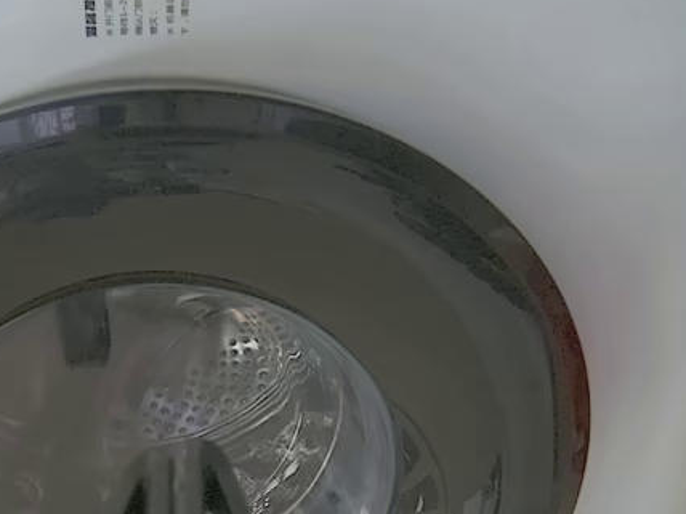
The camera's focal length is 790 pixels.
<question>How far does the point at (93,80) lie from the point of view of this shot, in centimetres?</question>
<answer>around 34 centimetres</answer>
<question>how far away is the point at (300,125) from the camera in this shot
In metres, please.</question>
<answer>around 0.33 metres</answer>
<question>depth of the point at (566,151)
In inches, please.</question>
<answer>around 16 inches</answer>
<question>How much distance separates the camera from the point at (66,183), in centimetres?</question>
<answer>around 31 centimetres</answer>
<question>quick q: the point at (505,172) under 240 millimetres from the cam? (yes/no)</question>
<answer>no</answer>
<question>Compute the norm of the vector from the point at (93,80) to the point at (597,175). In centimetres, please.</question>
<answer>around 24 centimetres</answer>
